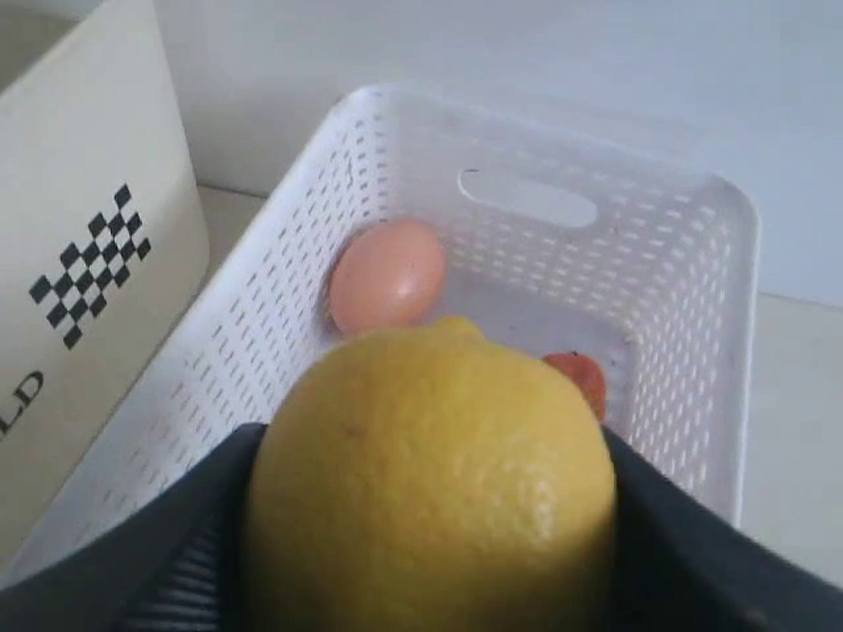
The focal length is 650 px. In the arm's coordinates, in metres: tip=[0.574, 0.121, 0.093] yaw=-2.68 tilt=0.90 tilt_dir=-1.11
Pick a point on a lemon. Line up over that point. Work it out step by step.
Lemon: at (435, 448)
Spot straight below the gripper: (427, 473)
Offset right in the picture ≈ 0.000 m
Offset up in the picture ≈ -0.008 m, after correcting for the viewing angle (in raw pixels, the point is above the landing spot)
Picture right, in the arm's axes = (cos(yaw), sin(yaw)) = (cos(-2.68), sin(-2.68)) = (-0.895, -0.445)
Picture up, in the arm's axes = (-sin(yaw), cos(yaw)) = (0.445, -0.895)
Move = offset right × picture right + offset up × picture up = 0.000 × (-0.895, -0.445) + (-0.008) × (0.445, -0.895) = (-0.004, 0.007) m
New position = tip + move = (0.574, 0.121) + (-0.004, 0.007) = (0.570, 0.128) m
Distance to move = √((-0.004)² + 0.007²) = 0.008 m
Lined up before moving (within 0.02 m)? 0.008 < 0.02, so yes
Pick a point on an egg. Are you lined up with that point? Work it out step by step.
Egg: at (386, 273)
Spot straight below the gripper: (427, 473)
Offset right in the picture ≈ -0.012 m
Offset up in the picture ≈ 0.103 m
Picture right, in the arm's axes = (cos(yaw), sin(yaw)) = (cos(-2.68), sin(-2.68)) = (-0.895, -0.445)
Picture up, in the arm's axes = (-sin(yaw), cos(yaw)) = (0.445, -0.895)
Move = offset right × picture right + offset up × picture up = -0.012 × (-0.895, -0.445) + 0.103 × (0.445, -0.895) = (0.057, -0.087) m
New position = tip + move = (0.574, 0.121) + (0.057, -0.087) = (0.631, 0.034) m
Distance to move = √(0.057² + (-0.087)²) = 0.104 m
Lined up (within 0.02 m)? 0.104 ≥ 0.02, so no
